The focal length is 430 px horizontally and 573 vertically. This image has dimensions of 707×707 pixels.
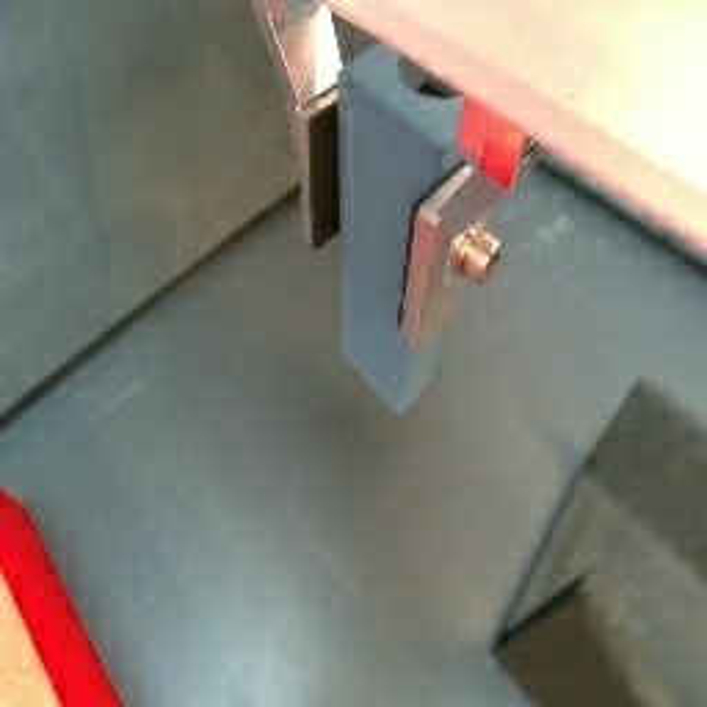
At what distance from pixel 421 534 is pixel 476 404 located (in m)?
0.060

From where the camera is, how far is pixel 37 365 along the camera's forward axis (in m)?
0.207

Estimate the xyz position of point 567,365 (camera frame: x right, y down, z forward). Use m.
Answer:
(0.120, 0.004, 0.233)

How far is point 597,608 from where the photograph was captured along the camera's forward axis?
11.0 centimetres

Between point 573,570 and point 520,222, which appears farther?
point 520,222

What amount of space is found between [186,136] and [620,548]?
263 mm

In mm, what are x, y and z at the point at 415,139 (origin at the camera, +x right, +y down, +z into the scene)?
(19, -43, 115)

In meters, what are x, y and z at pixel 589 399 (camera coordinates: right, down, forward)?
(0.127, 0.017, 0.224)

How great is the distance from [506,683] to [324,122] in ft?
0.547

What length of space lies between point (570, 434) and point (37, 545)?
24.2cm

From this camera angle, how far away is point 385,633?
172 mm

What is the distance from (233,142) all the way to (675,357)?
10.53 inches

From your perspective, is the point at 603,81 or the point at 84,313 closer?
the point at 603,81

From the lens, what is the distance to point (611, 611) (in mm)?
172

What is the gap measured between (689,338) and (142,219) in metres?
0.308

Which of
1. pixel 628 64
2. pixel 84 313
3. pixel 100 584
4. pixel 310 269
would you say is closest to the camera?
pixel 628 64

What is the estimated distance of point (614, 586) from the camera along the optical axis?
0.176 meters

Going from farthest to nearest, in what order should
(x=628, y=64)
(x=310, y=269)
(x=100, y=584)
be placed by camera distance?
(x=310, y=269) → (x=100, y=584) → (x=628, y=64)

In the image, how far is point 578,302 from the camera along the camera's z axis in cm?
25.3

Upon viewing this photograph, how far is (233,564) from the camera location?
0.596ft

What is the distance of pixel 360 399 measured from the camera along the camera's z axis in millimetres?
220

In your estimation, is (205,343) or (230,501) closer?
(230,501)

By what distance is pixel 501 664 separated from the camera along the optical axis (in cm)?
16.6
